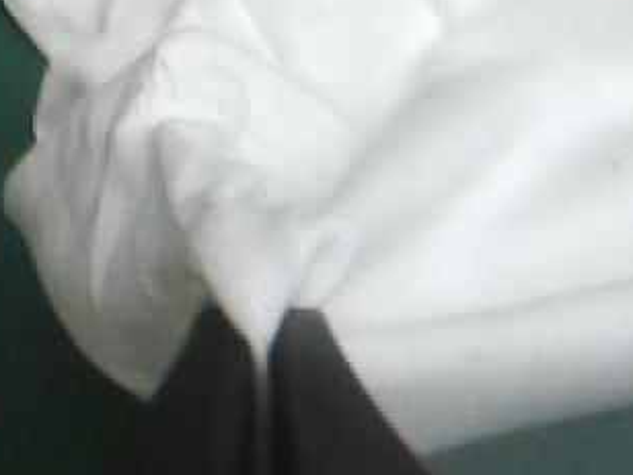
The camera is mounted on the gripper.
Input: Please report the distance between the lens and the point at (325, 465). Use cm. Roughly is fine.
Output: 9 cm.
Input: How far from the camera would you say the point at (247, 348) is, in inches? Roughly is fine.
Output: 4 in.
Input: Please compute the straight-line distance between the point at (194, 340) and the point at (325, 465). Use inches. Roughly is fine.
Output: 1 in.
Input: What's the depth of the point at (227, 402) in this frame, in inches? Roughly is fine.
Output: 4 in.
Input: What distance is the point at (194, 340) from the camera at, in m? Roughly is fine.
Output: 0.11 m.
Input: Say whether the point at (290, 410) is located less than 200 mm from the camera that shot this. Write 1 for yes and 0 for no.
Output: 1
